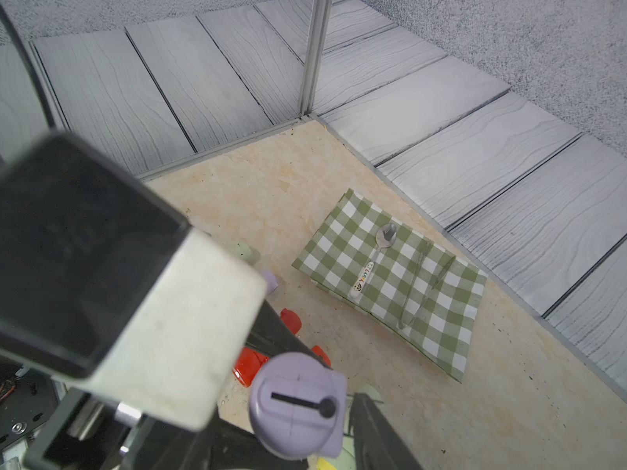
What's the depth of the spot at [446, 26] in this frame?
19.7 inches.

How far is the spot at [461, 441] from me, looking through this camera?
15.1 inches.

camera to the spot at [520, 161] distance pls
19.2 inches.

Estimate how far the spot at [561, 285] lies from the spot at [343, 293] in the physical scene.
14.8 inches.

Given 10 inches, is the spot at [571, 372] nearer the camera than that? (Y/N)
N.

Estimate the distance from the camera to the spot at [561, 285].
19.4 inches.

